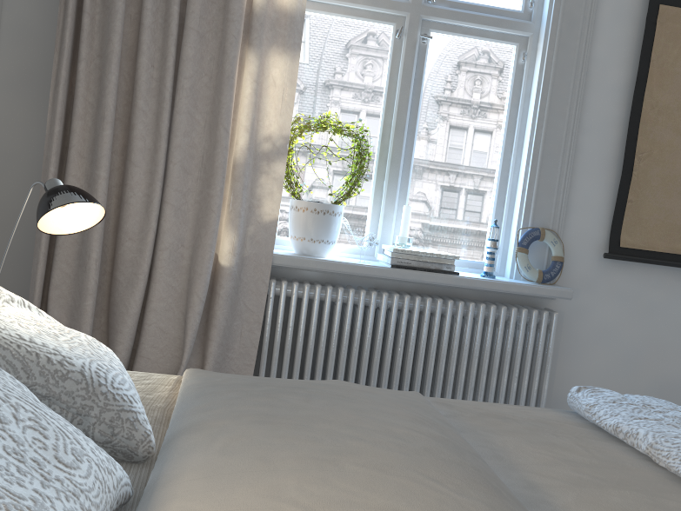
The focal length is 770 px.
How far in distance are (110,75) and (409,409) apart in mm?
1767

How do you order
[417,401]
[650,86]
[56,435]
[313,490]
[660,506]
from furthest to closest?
[650,86], [417,401], [660,506], [313,490], [56,435]

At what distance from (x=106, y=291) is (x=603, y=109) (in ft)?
6.82

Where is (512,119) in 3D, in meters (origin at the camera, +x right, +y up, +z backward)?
(0.72, 0.57, -3.21)

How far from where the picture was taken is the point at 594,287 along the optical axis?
319cm

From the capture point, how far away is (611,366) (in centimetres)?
323

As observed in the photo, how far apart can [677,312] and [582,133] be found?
2.86 feet

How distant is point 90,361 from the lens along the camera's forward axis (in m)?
1.21

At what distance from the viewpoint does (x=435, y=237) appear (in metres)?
3.24

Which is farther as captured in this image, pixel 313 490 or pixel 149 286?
pixel 149 286

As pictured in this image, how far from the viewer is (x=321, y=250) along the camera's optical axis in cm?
299

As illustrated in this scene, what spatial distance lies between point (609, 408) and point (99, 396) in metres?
1.08

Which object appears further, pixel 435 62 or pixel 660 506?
pixel 435 62

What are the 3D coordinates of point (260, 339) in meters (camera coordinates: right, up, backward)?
(-0.32, -0.33, -3.07)

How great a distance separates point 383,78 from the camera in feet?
10.4

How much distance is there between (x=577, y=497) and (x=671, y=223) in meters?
2.30

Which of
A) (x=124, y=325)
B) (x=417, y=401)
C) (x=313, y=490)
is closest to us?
(x=313, y=490)

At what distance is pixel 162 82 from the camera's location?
272 cm

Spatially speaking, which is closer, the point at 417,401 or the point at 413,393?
the point at 417,401

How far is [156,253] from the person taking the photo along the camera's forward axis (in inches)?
108

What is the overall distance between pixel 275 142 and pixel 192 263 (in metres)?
0.53

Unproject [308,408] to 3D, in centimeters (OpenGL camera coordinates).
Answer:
(-5, -26, -130)

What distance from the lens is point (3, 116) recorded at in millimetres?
2916
